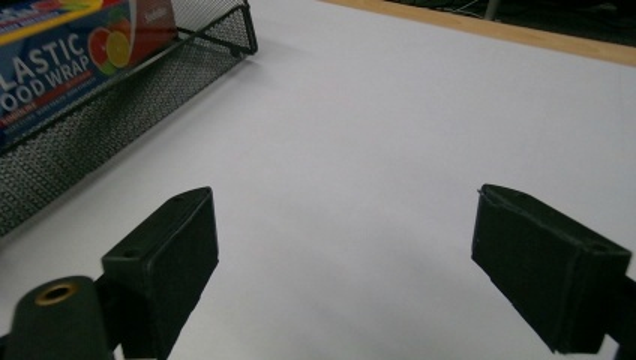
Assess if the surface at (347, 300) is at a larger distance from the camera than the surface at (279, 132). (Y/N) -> N
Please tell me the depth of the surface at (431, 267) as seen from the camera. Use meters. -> About 0.194 metres from the camera.
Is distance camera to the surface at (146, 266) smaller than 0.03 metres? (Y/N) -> N
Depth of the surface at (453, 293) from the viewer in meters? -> Approximately 0.184 metres.
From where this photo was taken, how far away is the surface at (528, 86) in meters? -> 0.285 metres.
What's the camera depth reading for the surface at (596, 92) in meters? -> Depth: 0.271 metres.
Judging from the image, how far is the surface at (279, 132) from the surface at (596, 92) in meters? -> About 0.268 metres apart.
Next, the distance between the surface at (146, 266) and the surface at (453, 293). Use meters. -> They're about 0.171 metres apart.
